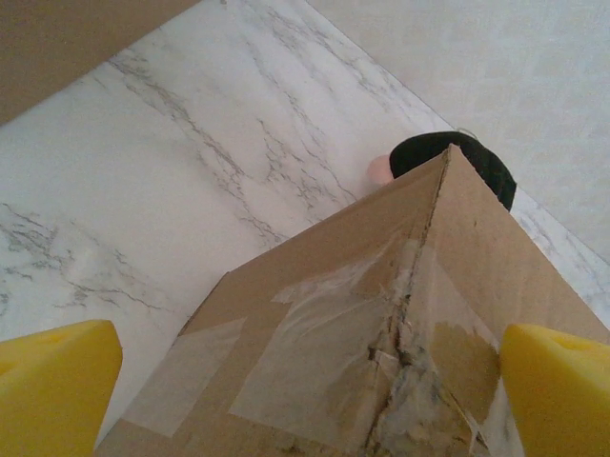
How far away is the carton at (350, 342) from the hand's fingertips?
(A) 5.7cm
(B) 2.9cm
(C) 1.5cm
C

